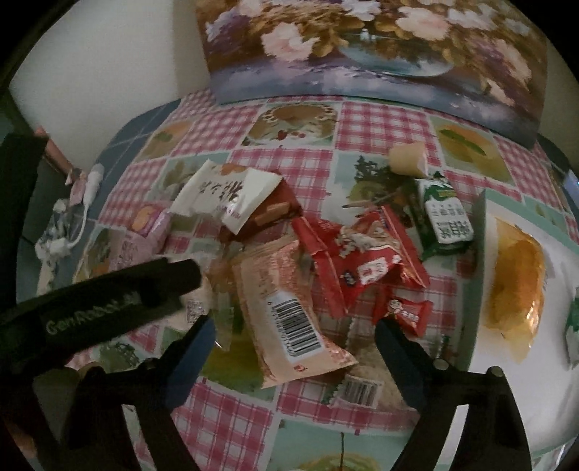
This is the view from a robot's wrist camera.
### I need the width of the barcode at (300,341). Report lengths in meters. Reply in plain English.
From the image, the width of the barcode at (300,341) is estimated at 0.018 metres.

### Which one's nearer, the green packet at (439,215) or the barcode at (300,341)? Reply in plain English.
For the green packet at (439,215) versus the barcode at (300,341), closer to the camera is the barcode.

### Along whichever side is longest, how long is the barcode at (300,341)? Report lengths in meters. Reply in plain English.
From one end to the other, the barcode at (300,341) is roughly 0.032 metres.

